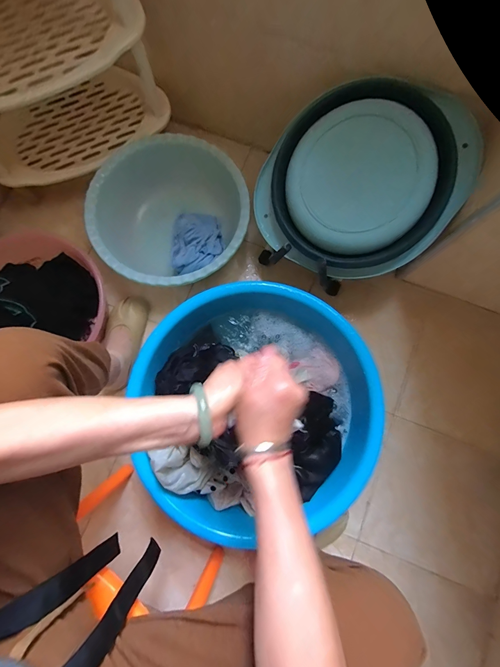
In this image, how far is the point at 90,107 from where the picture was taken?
0.797m

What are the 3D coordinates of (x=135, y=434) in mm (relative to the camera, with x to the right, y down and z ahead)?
(-114, 101, 300)

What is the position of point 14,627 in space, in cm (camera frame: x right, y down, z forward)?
(-24.9, 31.0, 31.8)

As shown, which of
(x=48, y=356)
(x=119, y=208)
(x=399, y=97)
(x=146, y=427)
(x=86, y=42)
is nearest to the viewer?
(x=146, y=427)

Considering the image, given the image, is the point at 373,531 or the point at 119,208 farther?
the point at 119,208

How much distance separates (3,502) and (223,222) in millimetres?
702

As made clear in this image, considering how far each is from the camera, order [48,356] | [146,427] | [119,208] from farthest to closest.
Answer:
[119,208] > [48,356] > [146,427]

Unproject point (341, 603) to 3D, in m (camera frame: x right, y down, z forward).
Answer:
(0.088, 0.260, 0.290)

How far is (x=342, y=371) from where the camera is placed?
66.8 centimetres

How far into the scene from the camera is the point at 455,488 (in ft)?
2.215

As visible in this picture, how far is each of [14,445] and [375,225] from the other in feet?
2.037

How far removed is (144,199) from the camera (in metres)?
0.789

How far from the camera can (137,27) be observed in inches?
22.03

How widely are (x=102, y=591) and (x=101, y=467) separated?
0.285 meters

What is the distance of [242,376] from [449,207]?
0.518 m

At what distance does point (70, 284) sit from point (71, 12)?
54.6cm

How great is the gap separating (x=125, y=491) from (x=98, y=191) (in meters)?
0.722

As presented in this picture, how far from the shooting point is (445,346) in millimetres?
739

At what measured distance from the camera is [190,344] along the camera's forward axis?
2.259 ft

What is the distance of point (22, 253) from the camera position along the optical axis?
726 mm

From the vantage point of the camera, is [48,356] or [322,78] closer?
[48,356]

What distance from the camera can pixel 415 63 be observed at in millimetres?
580

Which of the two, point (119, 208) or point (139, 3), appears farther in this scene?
point (119, 208)
